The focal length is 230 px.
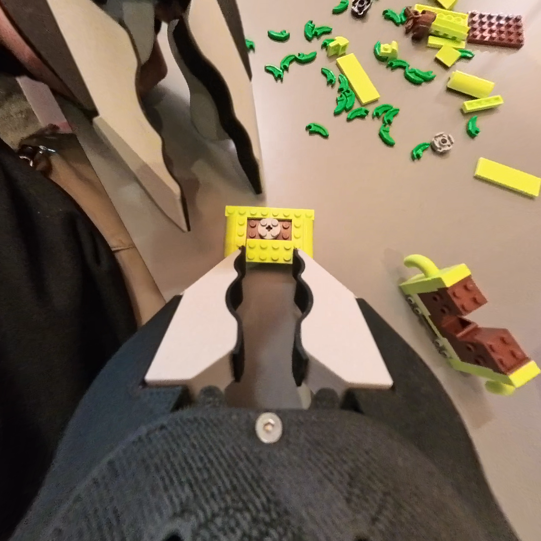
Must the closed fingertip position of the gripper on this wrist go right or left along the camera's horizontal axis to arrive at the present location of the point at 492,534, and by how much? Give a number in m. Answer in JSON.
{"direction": "right", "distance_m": 0.039}

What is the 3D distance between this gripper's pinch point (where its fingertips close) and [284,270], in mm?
21

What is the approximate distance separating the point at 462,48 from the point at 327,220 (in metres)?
0.202

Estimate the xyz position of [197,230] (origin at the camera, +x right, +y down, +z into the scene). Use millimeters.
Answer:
(-54, -29, 168)

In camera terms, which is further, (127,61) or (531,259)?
(531,259)

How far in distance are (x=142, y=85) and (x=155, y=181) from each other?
0.088 m

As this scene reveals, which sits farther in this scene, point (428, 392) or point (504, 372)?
point (504, 372)

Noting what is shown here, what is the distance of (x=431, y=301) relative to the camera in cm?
14.0

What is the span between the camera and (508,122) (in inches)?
7.46

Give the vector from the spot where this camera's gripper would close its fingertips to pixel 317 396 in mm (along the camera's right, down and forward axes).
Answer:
(12, 47, -94)

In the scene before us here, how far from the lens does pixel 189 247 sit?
0.165 m

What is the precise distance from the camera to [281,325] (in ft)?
0.514

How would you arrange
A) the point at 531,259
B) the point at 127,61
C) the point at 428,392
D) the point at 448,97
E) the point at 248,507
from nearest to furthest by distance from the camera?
the point at 248,507 < the point at 428,392 < the point at 127,61 < the point at 531,259 < the point at 448,97

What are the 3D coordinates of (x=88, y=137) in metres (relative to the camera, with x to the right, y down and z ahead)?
(-0.143, -0.105, 0.178)

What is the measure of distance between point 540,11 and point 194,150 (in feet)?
1.138

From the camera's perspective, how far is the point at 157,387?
0.062m

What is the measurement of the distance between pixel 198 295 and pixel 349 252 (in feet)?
0.385

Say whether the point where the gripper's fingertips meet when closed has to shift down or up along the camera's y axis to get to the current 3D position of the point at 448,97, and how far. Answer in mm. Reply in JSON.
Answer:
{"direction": "up", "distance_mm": 133}

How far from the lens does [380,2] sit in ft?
0.689

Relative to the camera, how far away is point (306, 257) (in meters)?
0.121

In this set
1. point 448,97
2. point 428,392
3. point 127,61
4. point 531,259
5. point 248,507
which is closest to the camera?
point 248,507

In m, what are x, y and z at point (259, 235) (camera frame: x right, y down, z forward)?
(-0.008, -0.025, 0.162)

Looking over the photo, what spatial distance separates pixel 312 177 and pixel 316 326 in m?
0.136

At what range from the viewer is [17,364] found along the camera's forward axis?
0.354 ft

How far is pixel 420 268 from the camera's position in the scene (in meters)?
0.141

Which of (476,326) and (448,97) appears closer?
(476,326)

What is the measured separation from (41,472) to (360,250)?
0.220 metres
